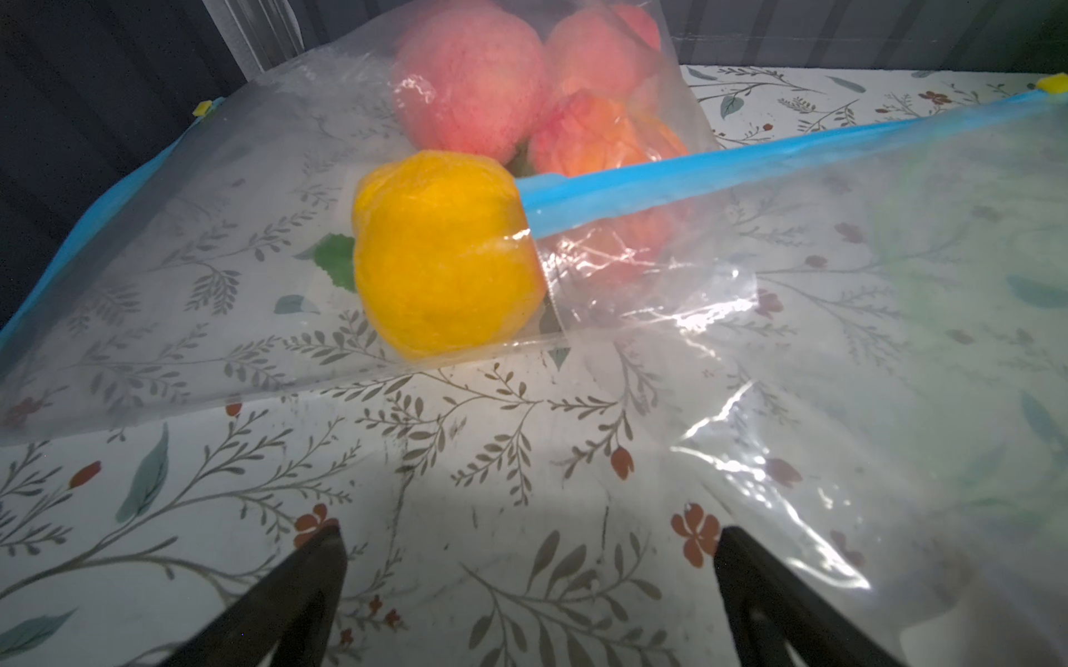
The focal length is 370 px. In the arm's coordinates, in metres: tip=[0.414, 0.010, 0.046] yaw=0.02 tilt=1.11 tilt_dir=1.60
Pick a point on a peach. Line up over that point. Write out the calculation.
Peach: pixel (469, 70)
Spot straight below the gripper: (535, 563)
Gap right in the image ~ -0.024 m
Gap up in the image ~ 0.145 m
Image right, in the arm's axes = (cos(yaw), sin(yaw)) = (cos(0.02), sin(0.02)) = (1.000, 0.020)
Image up, in the arm's axes = (-sin(yaw), cos(yaw)) = (-0.020, 1.000)
Move = gap right * image right + gap up * image up = -0.024 * (1.000, 0.020) + 0.145 * (-0.020, 1.000) = (-0.027, 0.145) m
New position = tip + move = (0.414, 0.010) + (-0.027, 0.145) = (0.387, 0.155) m
Distance to move = sqrt((-0.027)**2 + 0.145**2) = 0.147 m
Lined up already (within 0.02 m)? 0.147 >= 0.02, so no
